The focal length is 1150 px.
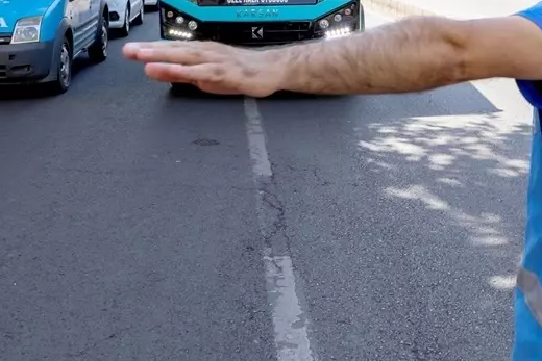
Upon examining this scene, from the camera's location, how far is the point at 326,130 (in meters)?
10.4

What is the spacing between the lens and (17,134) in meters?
10.3

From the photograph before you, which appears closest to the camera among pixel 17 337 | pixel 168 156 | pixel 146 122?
pixel 17 337

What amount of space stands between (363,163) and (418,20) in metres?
6.90

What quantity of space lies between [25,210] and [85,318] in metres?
2.29

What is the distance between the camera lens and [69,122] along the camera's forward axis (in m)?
11.0

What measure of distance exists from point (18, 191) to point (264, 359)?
369cm

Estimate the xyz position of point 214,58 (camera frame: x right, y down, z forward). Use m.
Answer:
(-0.10, -0.21, 1.93)

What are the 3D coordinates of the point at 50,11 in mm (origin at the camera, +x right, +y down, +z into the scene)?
(-2430, -1857, 12423)

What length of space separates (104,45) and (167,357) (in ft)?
39.3

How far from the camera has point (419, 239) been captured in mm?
6480

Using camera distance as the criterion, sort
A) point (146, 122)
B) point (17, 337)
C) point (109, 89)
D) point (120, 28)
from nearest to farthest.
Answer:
point (17, 337) → point (146, 122) → point (109, 89) → point (120, 28)

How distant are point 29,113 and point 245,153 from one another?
10.6 ft

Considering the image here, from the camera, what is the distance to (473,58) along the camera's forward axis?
1785mm

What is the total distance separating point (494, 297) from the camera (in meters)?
5.43

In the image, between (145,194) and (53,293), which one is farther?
(145,194)

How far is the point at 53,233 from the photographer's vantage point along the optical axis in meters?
6.67

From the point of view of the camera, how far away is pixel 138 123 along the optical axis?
10.9 meters

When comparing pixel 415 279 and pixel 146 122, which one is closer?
pixel 415 279

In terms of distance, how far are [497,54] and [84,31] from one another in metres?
13.1

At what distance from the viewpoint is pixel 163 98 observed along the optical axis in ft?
41.3

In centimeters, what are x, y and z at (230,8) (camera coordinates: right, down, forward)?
(-42, -179, 1187)

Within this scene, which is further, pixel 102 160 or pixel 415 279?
pixel 102 160
